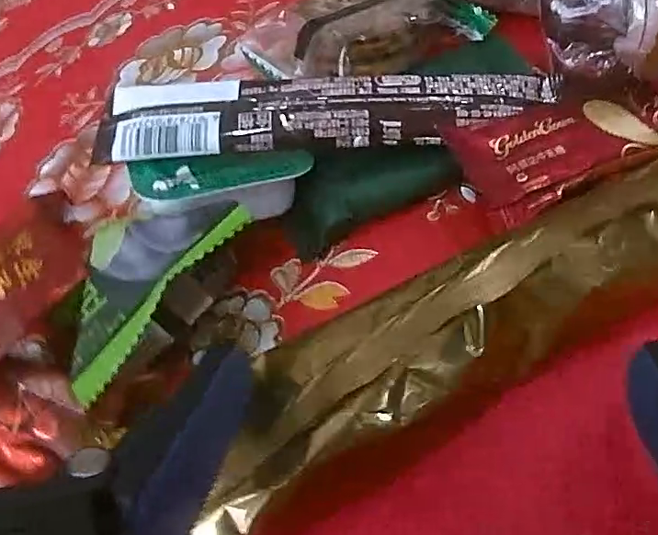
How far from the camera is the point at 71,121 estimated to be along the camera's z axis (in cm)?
22.9

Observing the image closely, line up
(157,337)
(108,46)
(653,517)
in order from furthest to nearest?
1. (108,46)
2. (157,337)
3. (653,517)

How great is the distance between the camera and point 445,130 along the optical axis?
0.480 ft

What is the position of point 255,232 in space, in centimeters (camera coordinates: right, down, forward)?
(-2.3, -1.1, 17.5)

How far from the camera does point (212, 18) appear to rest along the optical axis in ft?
0.790

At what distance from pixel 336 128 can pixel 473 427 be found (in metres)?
0.086

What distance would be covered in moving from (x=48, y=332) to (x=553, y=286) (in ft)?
0.434

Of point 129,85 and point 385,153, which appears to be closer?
point 385,153

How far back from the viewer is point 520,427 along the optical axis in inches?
5.01

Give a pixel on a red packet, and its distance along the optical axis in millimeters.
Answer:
[534, 156], 136 millimeters

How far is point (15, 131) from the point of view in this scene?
9.38 inches

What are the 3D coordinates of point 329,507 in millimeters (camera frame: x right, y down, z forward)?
(-2, 59, 130)

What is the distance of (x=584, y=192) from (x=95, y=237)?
0.127 metres

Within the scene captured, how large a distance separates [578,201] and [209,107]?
10.2cm

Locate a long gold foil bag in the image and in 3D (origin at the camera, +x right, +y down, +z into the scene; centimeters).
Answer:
(480,320), at (3.1, 1.1, 11.5)

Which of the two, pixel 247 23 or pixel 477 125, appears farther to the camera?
pixel 247 23

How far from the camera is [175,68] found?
22.8 cm

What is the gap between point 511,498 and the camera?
120 millimetres

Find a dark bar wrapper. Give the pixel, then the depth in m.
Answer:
(316,129), 0.150 m

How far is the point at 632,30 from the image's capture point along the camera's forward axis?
0.135 m
